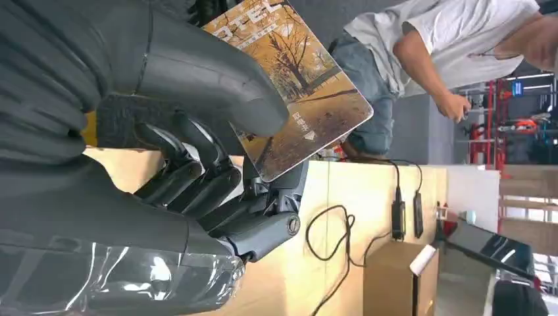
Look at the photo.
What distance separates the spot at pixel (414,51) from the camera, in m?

0.888 m.

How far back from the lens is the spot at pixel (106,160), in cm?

The depth is 25.9 cm.

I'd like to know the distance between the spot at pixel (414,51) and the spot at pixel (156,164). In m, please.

They're about 0.879 m apart.

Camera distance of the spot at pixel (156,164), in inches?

11.7 in or so.

